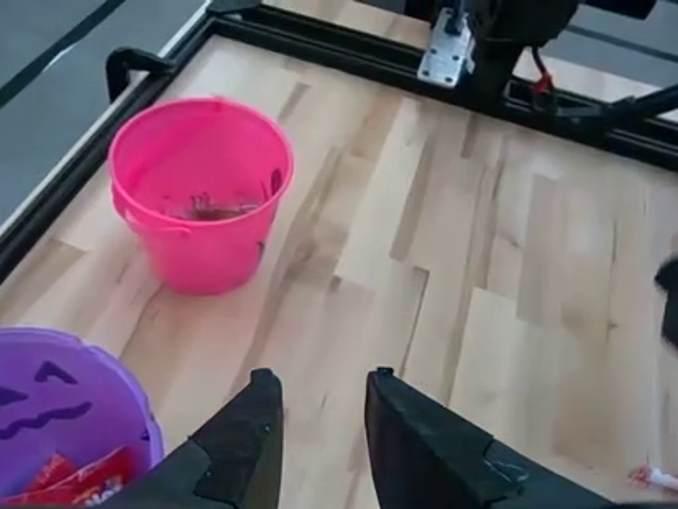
The gripper needs to line up with the red candy packet at pixel (102, 476); what side-to-side move does that take?
[1] 132 millimeters to the left
[2] 132 millimeters to the right
1
Which way is the purple bucket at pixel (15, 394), left or right of the gripper jaws?
[1] left
[2] right
1
How far forward along the gripper's axis does the red candy packet at pixel (102, 476) sit relative to the gripper's fingertips?
[1] 125 millimeters
[2] 206 millimeters
2
Along the tool's pointing axis, how far past the tip is the purple bucket?
[1] 101 millimeters
[2] 50 millimeters
[3] 25 millimeters
[4] 203 millimeters
4
